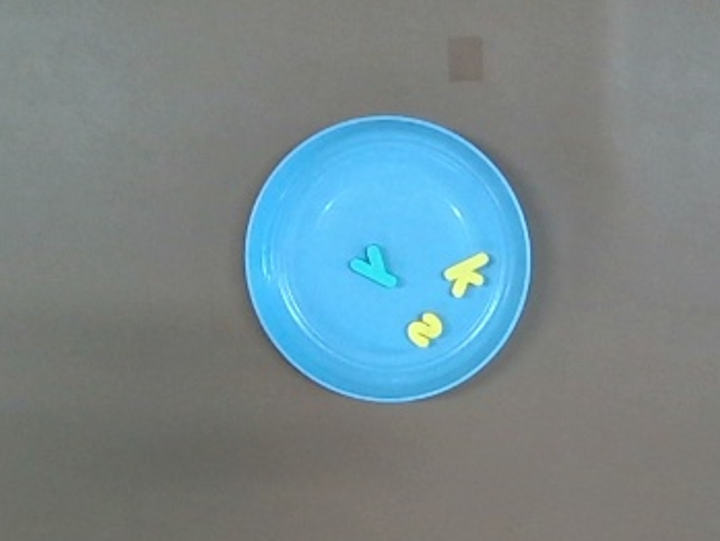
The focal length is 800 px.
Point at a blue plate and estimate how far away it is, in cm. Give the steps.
Position in the image: (335, 215)
Opposite edges: (244, 259), (531, 259)
Span in pixels = 531 − 244 = 287 px
Physical span ≈ 19.8 cm
Distance = focal length × physical span / span in pixels = 800 × 19.8 / 287 = 55.2 cm
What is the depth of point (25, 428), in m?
0.599
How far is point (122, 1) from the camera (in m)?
0.550
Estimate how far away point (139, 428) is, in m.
0.598
